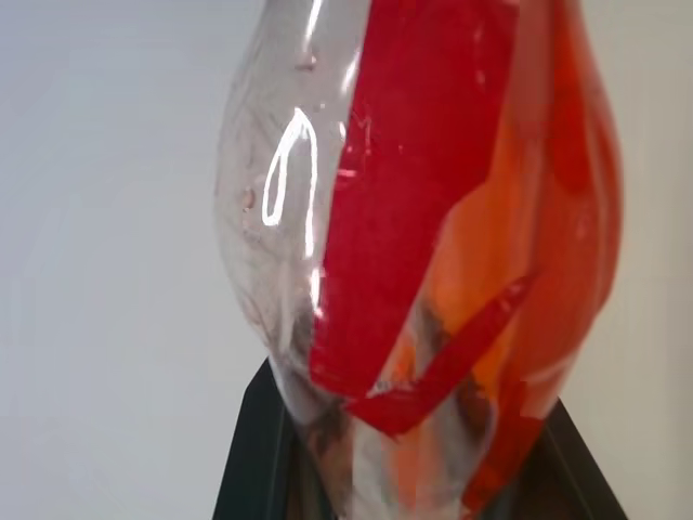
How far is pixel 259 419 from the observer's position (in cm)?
6.5

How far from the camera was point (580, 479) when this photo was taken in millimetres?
61

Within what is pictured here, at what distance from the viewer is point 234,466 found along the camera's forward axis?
0.193 feet

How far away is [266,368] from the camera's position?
75mm

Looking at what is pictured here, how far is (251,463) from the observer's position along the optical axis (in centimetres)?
5.9
